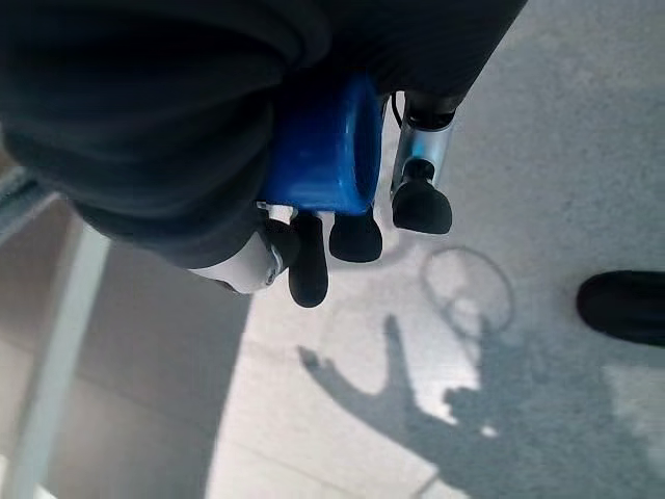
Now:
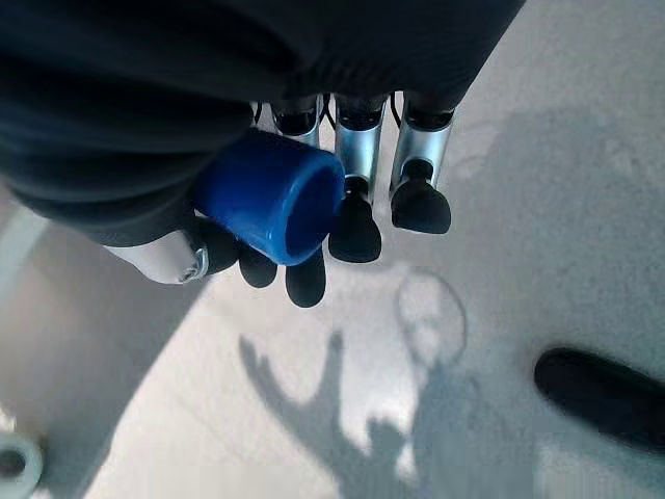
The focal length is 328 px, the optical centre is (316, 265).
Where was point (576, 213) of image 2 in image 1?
[557, 147]
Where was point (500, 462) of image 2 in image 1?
[578, 402]
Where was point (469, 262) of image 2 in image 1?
[476, 228]
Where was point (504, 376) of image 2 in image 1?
[551, 322]
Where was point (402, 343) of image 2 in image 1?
[444, 325]
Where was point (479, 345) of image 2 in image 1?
[516, 301]
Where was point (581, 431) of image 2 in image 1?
[641, 346]
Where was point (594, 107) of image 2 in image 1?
[536, 44]
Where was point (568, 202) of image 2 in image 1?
[546, 139]
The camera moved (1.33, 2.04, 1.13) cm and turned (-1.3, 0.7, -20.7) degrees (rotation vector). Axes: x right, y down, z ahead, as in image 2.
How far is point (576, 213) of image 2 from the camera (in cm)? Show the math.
In image 1: (557, 147)
Lens distortion: small
With the camera's turn undone = (557, 147) rotated by (1.3, -0.7, 20.7) degrees = (579, 232)
Parallax in y = 232 − 213 = 19 px
Pixels from centre = 232 − 265 = -33 px
Depth = (focal length × move down − pixels from centre × move ahead) / parallax = (328 × 2.04 − (-33) × 1.13) / 19 = (669.12 − (-37.29)) / 19 = 706.41 / 19 = 37.2 cm
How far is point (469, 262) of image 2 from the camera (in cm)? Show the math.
In image 1: (476, 228)
Lens distortion: small
With the camera's turn undone = (476, 228) rotated by (1.3, -0.7, 20.7) degrees = (475, 279)
Parallax in y = 279 − 262 = 17 px
Pixels from centre = 279 − 265 = 14 px
Depth = (focal length × move down − pixels from centre × move ahead) / parallax = (328 × 2.04 − 14 × 1.13) / 17 = (669.12 − 15.82) / 17 = 653.3 / 17 = 38.4 cm
